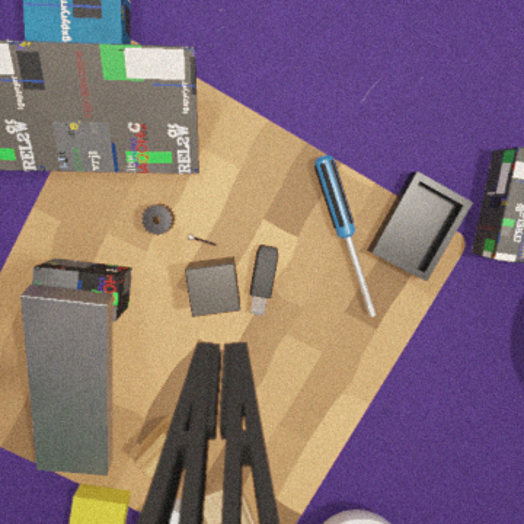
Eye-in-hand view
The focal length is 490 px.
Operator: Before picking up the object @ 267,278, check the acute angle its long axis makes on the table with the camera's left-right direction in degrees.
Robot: 80°
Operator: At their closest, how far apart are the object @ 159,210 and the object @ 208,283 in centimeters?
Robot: 3cm
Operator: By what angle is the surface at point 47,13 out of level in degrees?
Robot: 0°
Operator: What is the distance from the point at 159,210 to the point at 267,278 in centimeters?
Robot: 10cm
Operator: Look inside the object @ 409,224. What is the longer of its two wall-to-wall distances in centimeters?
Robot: 6cm
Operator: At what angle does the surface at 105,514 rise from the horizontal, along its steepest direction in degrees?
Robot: 0°
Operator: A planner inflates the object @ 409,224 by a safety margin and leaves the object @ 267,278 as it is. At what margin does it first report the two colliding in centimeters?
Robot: 7cm
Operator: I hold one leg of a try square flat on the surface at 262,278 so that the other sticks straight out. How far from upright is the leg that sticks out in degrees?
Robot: 1°
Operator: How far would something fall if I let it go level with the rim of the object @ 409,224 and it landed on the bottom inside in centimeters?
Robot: 1cm
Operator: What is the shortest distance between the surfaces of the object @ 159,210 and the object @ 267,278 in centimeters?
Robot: 7cm
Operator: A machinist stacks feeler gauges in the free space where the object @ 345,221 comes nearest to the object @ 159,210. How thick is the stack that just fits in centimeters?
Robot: 12cm
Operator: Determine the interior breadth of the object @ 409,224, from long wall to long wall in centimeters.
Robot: 4cm
